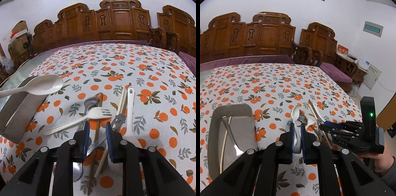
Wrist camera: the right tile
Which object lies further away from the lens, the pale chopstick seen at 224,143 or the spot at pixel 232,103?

the spot at pixel 232,103

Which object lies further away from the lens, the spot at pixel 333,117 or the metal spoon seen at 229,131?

the spot at pixel 333,117

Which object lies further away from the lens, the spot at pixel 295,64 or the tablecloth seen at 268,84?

the spot at pixel 295,64

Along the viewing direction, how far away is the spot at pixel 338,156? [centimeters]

approx. 6.1 centimeters

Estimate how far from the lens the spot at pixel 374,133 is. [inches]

approx. 4.7 inches

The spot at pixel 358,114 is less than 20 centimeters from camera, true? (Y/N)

N

